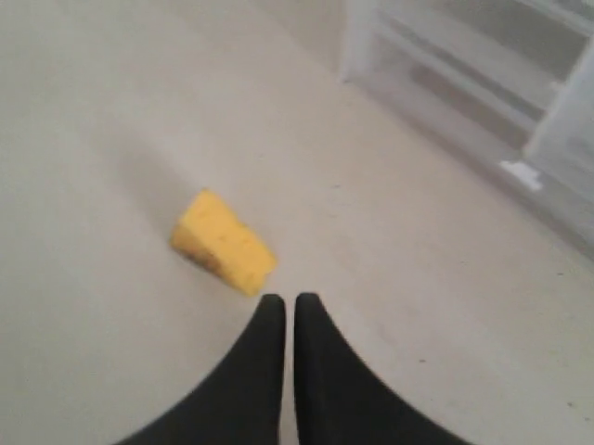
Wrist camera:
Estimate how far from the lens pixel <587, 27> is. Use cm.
24.4 cm
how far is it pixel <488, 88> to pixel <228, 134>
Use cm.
20.6 cm
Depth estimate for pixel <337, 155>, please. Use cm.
37.9 cm
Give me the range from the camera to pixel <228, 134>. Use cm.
38.7 cm
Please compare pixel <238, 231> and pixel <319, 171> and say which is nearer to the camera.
Pixel <238, 231>
